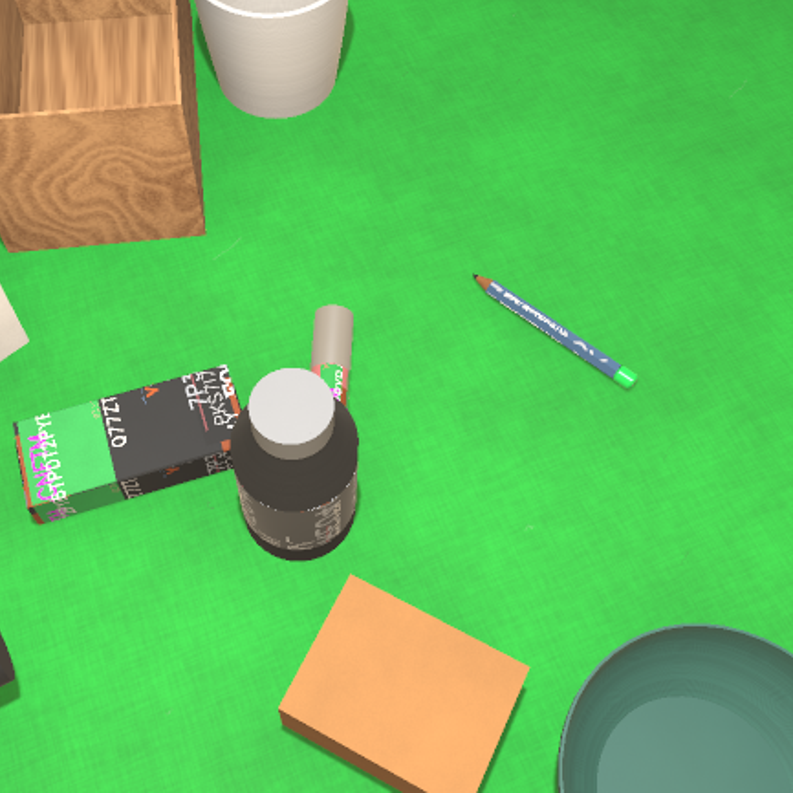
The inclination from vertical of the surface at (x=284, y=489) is 30 degrees.
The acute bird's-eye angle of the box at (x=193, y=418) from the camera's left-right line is 19 degrees.
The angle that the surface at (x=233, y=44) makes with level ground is 84 degrees.
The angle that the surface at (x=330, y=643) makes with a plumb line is 90 degrees.
